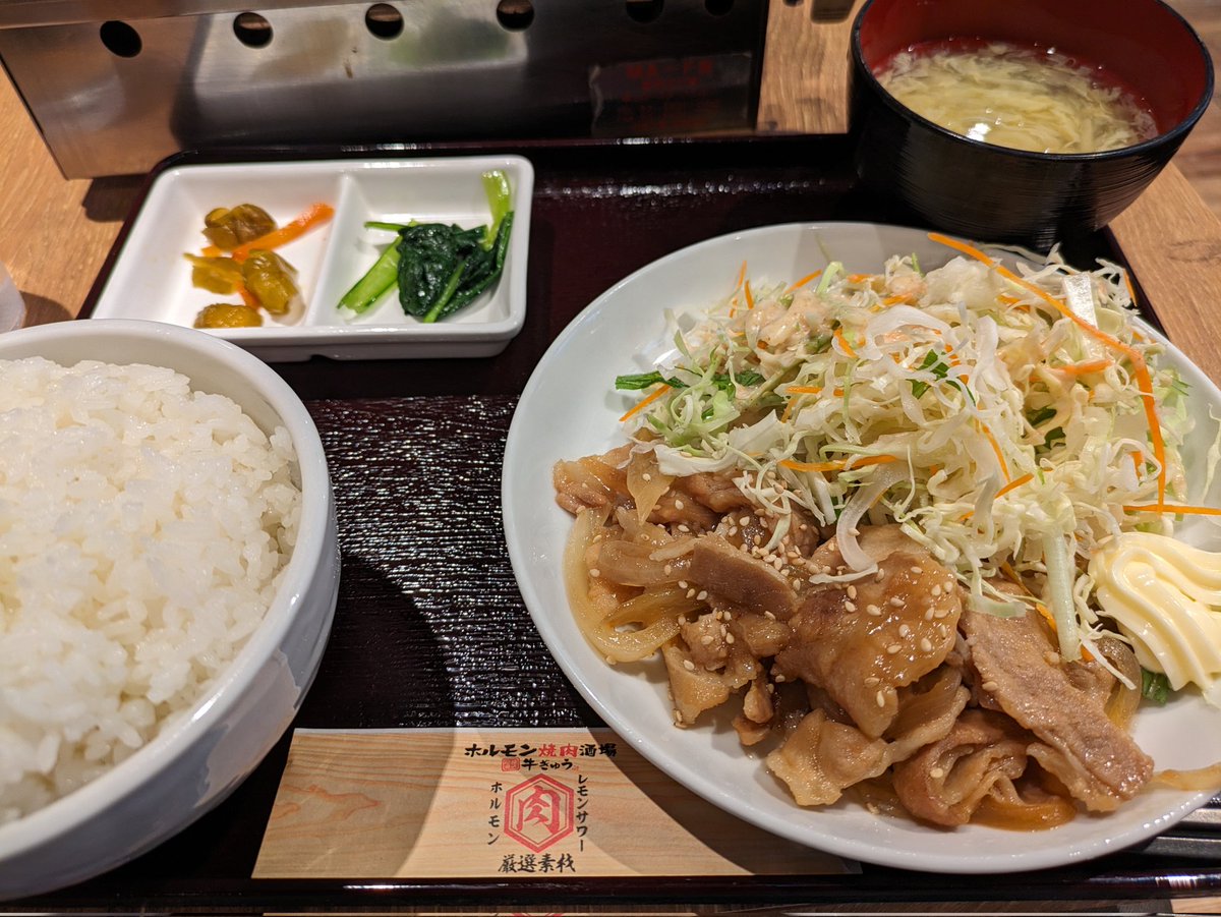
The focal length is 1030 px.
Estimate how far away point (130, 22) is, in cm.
38.3
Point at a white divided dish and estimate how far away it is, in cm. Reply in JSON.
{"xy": [325, 254], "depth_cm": 36.7}
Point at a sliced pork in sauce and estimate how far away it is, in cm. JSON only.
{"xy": [851, 657], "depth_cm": 24.1}
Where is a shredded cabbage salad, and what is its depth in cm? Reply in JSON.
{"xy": [934, 416], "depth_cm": 28.0}
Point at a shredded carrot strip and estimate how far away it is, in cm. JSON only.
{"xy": [1099, 335], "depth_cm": 28.9}
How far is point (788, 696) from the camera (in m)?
0.26
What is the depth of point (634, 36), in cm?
39.8
